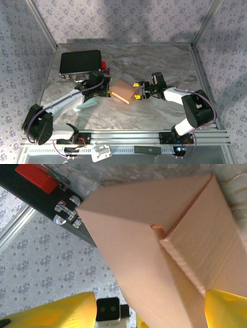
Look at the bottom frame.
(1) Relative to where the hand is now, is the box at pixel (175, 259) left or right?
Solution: Right!
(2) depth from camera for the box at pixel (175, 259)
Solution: About 0.085 m from the camera.
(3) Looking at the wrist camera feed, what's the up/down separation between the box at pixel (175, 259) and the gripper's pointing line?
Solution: Offset is 0.024 m up.
